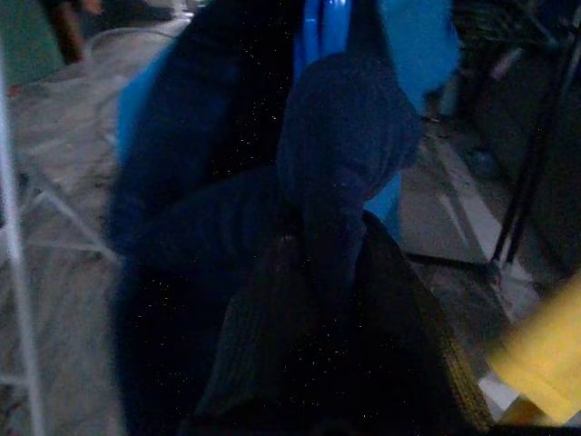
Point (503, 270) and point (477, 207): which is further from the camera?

Point (477, 207)

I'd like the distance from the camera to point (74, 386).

71.5 cm

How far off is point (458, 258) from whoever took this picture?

94.9 cm

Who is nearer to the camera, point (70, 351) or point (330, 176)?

Point (330, 176)

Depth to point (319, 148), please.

6.8 cm

